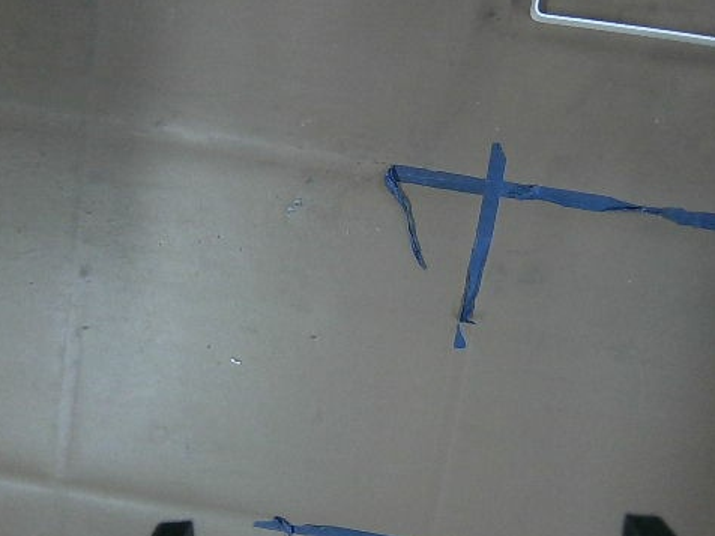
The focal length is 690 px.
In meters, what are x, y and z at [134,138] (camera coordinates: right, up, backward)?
(-0.137, 0.079, -0.428)

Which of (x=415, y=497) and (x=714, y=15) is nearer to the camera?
(x=714, y=15)

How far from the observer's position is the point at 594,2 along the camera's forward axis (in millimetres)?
403

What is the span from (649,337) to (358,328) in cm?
18.2

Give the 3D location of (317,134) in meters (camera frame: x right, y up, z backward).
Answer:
(-0.024, 0.081, -0.423)

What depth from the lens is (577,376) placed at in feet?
1.44

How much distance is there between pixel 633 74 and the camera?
409mm

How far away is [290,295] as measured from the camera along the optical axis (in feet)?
1.44

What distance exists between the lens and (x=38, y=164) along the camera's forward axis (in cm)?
43.4

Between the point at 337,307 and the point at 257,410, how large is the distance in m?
0.09

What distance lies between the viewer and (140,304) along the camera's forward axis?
1.456 feet

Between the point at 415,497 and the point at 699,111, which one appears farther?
the point at 415,497

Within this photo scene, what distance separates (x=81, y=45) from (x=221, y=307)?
17.9 cm

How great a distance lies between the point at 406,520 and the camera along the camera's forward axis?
0.46 metres

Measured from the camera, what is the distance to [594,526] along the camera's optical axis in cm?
45.2

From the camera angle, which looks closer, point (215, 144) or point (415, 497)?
point (215, 144)

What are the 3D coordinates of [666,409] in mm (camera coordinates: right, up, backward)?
(195, -89, -438)

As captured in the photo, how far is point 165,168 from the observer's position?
430 millimetres

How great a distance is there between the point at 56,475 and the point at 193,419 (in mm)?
103

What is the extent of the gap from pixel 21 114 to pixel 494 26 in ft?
0.96

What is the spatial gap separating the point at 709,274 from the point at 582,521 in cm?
17.9
